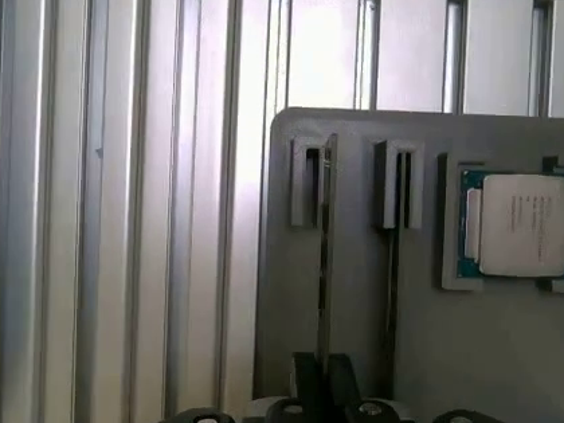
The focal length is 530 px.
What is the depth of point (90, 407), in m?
0.23
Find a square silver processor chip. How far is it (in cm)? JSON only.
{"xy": [524, 224], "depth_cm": 21.6}
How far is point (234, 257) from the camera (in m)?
0.23
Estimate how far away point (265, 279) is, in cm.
23.3
